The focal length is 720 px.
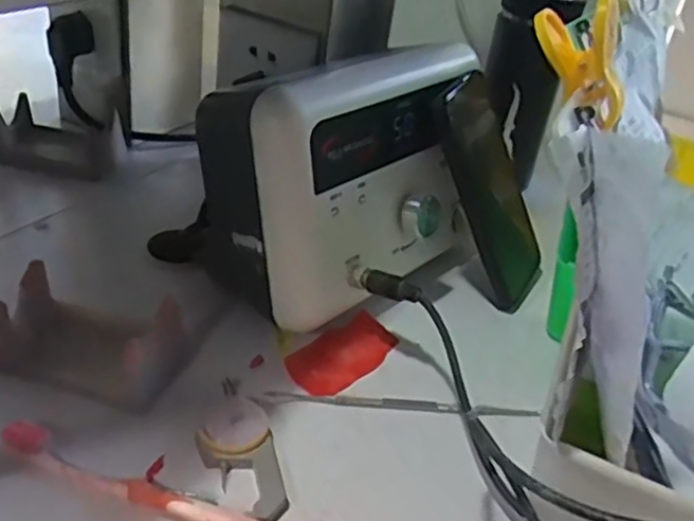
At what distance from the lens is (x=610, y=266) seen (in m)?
0.304

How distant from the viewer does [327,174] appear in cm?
42.1

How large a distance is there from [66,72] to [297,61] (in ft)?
0.762

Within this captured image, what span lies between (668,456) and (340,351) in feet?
0.628

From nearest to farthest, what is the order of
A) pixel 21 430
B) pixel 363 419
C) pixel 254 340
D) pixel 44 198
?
pixel 21 430
pixel 363 419
pixel 254 340
pixel 44 198

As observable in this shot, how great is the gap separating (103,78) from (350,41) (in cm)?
24.3

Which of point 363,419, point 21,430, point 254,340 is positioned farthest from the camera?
point 254,340

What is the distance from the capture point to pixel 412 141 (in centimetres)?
48.1

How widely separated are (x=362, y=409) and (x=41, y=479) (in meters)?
0.174

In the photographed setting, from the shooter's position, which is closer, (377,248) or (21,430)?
(21,430)

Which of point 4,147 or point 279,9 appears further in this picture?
point 4,147

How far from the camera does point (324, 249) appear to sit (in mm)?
440

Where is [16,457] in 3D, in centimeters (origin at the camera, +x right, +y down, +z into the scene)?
(-16.2, 9.7, 34.5)

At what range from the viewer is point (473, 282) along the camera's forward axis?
1.820 ft

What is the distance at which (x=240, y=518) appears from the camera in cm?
33.3

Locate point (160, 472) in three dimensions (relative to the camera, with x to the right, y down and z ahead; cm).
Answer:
(-9.4, 10.7, 36.0)

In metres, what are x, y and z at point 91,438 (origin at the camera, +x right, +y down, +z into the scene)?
(-0.133, 0.093, 0.368)

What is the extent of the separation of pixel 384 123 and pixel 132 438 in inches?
9.62

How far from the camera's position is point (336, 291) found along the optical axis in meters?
0.454

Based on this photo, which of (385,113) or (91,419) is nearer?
(91,419)

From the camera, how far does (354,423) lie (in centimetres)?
41.1

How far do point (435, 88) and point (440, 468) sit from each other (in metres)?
0.245

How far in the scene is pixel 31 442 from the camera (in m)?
0.349
